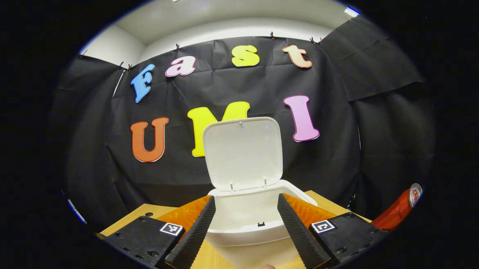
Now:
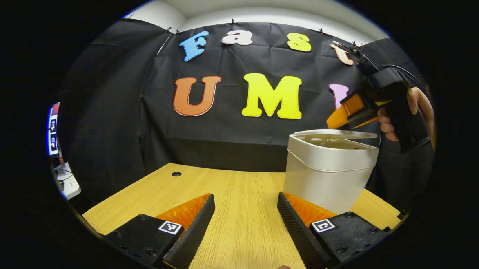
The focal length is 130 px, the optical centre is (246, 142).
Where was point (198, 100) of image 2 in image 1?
[152, 145]
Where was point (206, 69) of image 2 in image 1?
[155, 109]
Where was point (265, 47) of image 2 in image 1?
[208, 73]
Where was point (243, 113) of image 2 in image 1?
[194, 154]
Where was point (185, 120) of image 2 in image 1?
[145, 166]
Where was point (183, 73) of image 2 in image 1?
[136, 116]
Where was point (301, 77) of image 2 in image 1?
[248, 100]
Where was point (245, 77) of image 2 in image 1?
[189, 114]
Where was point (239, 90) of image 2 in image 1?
[185, 130]
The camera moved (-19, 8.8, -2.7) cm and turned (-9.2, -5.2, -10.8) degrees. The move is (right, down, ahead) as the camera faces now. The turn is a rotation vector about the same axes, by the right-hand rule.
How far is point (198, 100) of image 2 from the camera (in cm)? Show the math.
Same point in image 1: (152, 145)
Lens distortion: too large to triangulate
Depth by eye ≈ 63.5 cm
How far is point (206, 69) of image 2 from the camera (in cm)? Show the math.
Same point in image 1: (155, 109)
Lens distortion: too large to triangulate
Depth by eye ≈ 62.0 cm
